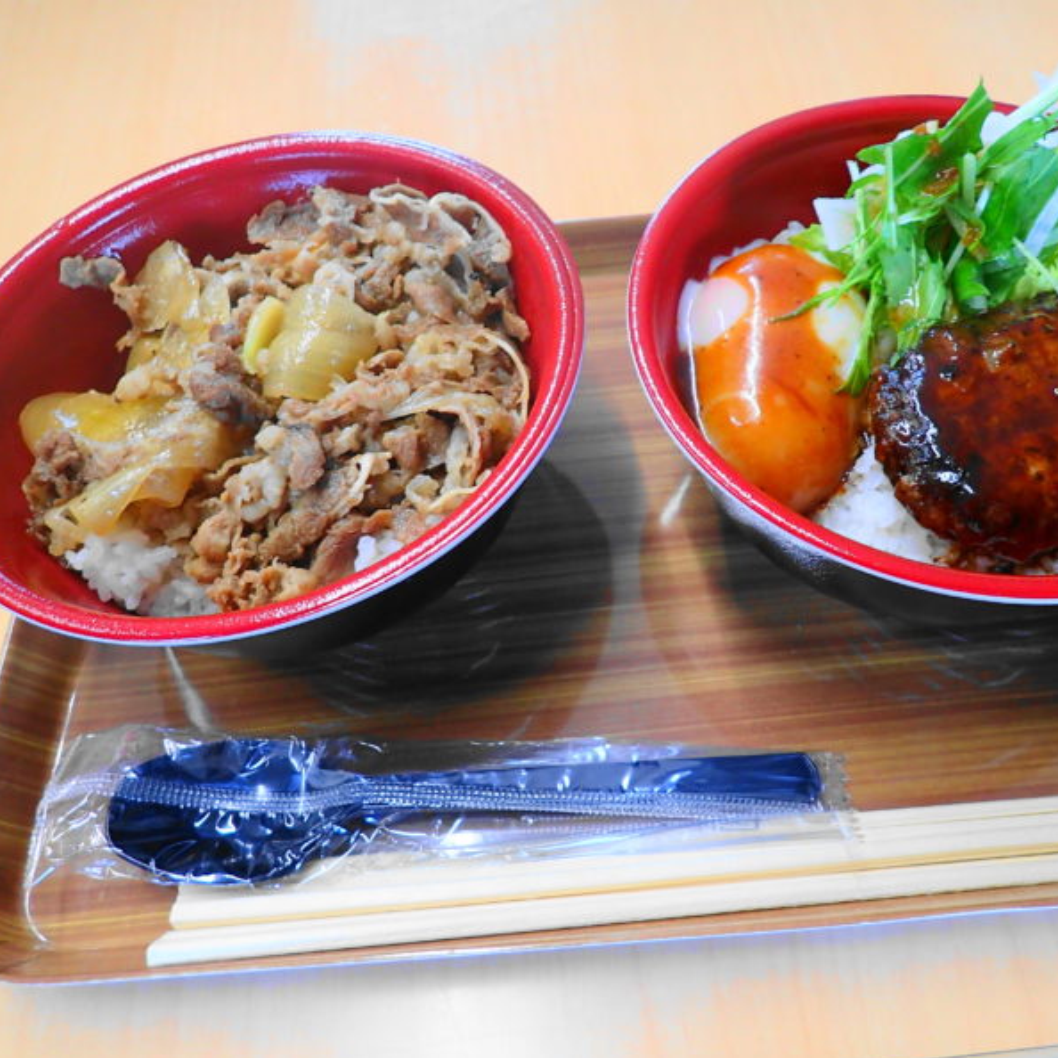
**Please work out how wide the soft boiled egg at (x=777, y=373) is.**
About 0.039 metres across.

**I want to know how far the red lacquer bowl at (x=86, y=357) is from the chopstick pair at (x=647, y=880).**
Somewhere around 0.194 metres.

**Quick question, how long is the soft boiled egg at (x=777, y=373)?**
I make the soft boiled egg at (x=777, y=373) about 0.065 metres.

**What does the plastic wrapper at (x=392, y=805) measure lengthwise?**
0.175 metres.

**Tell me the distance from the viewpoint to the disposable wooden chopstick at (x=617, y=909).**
I'd estimate 0.283 metres.

